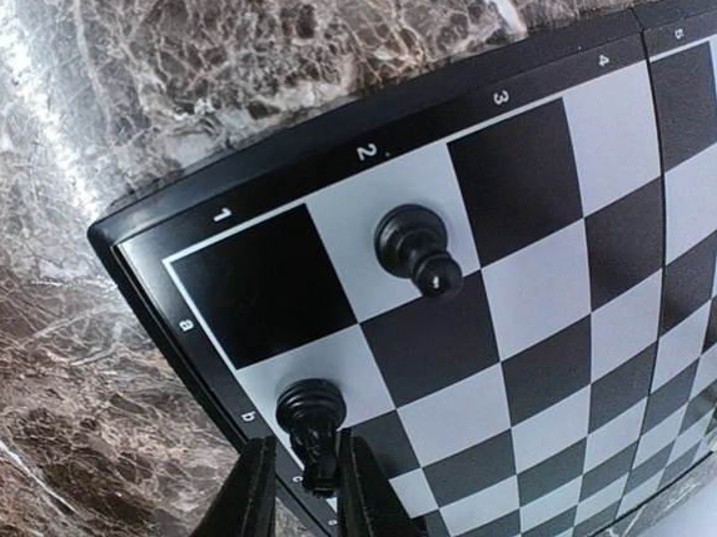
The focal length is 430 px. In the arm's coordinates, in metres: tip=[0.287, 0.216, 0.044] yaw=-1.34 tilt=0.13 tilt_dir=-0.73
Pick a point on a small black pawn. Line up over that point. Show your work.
Small black pawn: pixel (409, 235)
Spot straight below the gripper: (306, 455)
Gap right in the image ≈ 0.022 m
Gap up in the image ≈ 0.052 m
Image right, in the arm's axes = (cos(yaw), sin(yaw)) = (cos(-1.34), sin(-1.34)) = (0.229, -0.973)
Image up, in the arm's axes = (-sin(yaw), cos(yaw)) = (0.973, 0.229)
Move = gap right × image right + gap up × image up = 0.022 × (0.229, -0.973) + 0.052 × (0.973, 0.229) = (0.056, -0.009) m
Goal = tip + move = (0.287, 0.216) + (0.056, -0.009) = (0.343, 0.207) m
Length of the move = √(0.056² + (-0.009)²) = 0.057 m
Lined up to begin with (within 0.02 m)? 0.057 ≥ 0.02, so no
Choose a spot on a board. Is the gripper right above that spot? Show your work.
Board: pixel (532, 404)
Spot straight below the gripper: (306, 455)
Gap right in the image ≈ 0.073 m
Gap up in the image ≈ -0.009 m, ignoring height (the point only appears above the landing spot because of the viewpoint)
Image right, in the arm's axes = (cos(yaw), sin(yaw)) = (cos(-1.34), sin(-1.34)) = (0.229, -0.973)
Image up, in the arm's axes = (-sin(yaw), cos(yaw)) = (0.973, 0.229)
Move = gap right × image right + gap up × image up = 0.073 × (0.229, -0.973) + (-0.009) × (0.973, 0.229) = (0.008, -0.073) m
Goal = tip + move = (0.287, 0.216) + (0.008, -0.073) = (0.295, 0.143) m
Length of the move = √(0.008² + (-0.073)²) = 0.073 m
Lined up (within 0.02 m)? 0.073 ≥ 0.02, so no
